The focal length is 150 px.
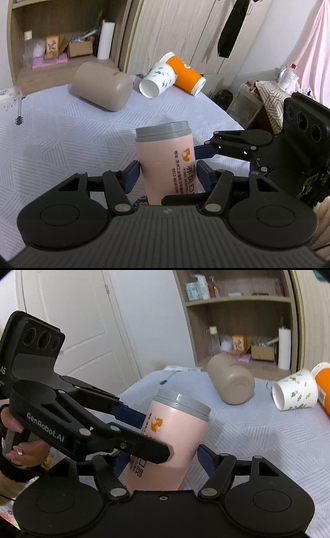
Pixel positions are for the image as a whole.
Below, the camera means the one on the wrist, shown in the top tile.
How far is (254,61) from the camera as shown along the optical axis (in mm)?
1148

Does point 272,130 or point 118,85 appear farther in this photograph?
point 272,130

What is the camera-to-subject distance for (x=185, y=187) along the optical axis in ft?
0.445

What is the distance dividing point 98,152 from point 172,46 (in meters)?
0.630

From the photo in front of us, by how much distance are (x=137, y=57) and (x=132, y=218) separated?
660mm

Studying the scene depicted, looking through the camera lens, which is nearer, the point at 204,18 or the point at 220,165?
the point at 220,165

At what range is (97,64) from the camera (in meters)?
0.258

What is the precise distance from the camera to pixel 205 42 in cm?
75.9

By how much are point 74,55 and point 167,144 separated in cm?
68.2

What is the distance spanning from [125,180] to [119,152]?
0.134 m

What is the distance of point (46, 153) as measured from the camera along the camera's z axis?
0.178 meters

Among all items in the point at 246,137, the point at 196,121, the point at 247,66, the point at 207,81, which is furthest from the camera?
the point at 247,66

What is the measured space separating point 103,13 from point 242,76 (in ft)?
4.134

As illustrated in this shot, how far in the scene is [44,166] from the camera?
0.164m

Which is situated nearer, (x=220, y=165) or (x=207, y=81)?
(x=220, y=165)

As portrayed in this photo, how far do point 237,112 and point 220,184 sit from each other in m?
1.144

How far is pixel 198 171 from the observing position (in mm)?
137

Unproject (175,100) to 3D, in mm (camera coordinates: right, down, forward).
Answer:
(24, -68, 389)

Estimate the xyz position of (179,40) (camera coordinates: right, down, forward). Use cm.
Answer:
(6.4, -41.7, 65.9)

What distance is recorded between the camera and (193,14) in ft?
1.877

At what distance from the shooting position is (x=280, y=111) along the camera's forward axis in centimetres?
56.8

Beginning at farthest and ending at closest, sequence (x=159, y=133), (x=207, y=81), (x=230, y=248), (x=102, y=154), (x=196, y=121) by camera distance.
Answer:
(x=207, y=81), (x=196, y=121), (x=102, y=154), (x=159, y=133), (x=230, y=248)

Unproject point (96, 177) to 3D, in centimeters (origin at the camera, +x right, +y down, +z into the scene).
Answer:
(-4.7, 3.4, 9.1)
